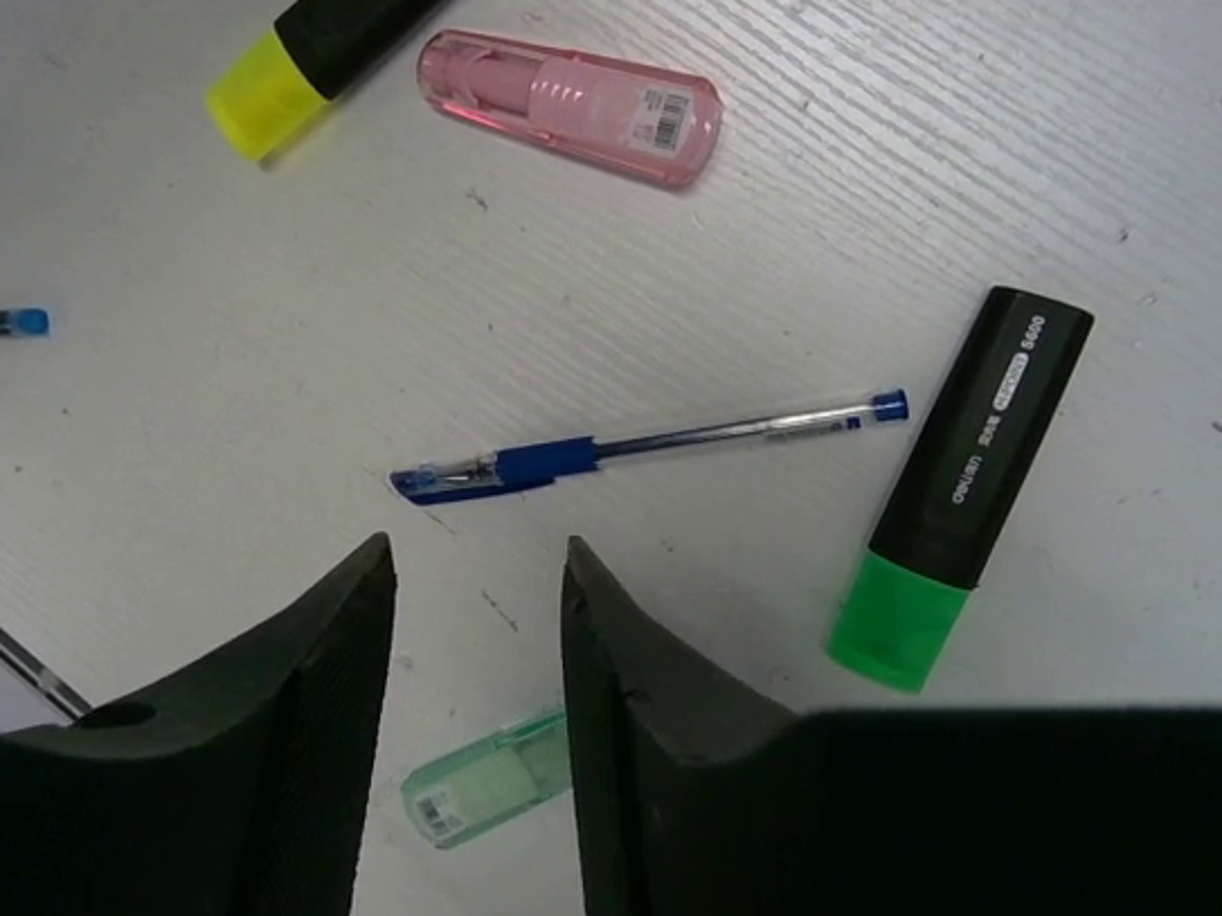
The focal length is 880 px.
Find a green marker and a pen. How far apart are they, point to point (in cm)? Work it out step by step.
Green marker: at (975, 448), depth ≈ 21.4 cm
Pen: at (505, 471), depth ≈ 26.1 cm
Offset across the image ≈ 11.5 cm
Depth offset = 26.1 − 21.4 = 4.7 cm
Total distance = √(offset across the image² + depth offset²) = √(11.5² + 4.7²) = 12.4 cm
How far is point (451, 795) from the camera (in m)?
0.284
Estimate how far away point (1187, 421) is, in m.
0.210
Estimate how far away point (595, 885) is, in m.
0.101
